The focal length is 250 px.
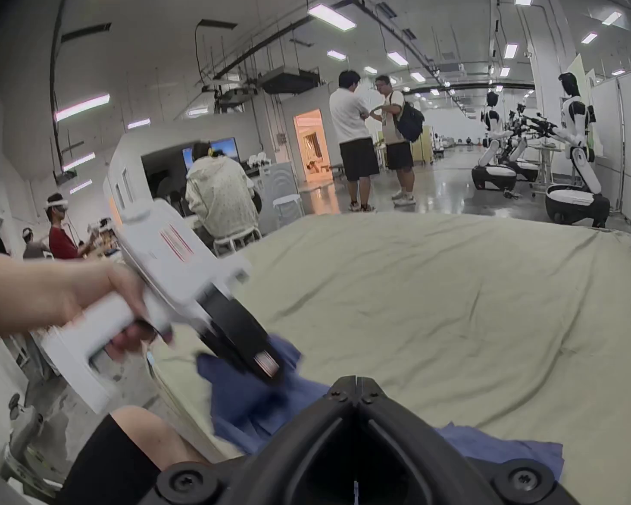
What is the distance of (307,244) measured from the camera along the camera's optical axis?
1021 millimetres

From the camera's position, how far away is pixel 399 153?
9.379ft

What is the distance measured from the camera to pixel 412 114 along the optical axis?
8.415 ft

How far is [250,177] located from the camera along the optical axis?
9.501ft

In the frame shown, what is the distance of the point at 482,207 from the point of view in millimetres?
2496

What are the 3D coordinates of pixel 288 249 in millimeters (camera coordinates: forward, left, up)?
(1025, 111, 12)

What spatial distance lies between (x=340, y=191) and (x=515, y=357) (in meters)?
5.181

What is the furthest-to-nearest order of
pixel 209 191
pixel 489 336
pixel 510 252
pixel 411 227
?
pixel 209 191
pixel 411 227
pixel 510 252
pixel 489 336

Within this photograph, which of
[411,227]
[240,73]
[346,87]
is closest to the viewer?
[411,227]

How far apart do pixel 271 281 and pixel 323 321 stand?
29.9 centimetres

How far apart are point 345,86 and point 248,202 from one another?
69.76 inches

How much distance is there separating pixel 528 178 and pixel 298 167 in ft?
22.040

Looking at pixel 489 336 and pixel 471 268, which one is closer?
pixel 489 336

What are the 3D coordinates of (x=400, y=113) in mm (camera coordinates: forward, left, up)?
(2579, -958, 1726)

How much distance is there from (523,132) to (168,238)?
4.487 metres

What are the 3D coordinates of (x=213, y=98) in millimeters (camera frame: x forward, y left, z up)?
(6501, 3383, 4868)

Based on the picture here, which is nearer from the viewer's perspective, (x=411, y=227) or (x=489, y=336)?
(x=489, y=336)

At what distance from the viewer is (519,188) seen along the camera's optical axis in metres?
2.994

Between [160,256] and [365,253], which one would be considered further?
[365,253]

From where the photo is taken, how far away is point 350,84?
228.9cm

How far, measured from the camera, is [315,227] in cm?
124.2

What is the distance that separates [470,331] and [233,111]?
879.9cm

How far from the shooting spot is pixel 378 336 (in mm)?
437
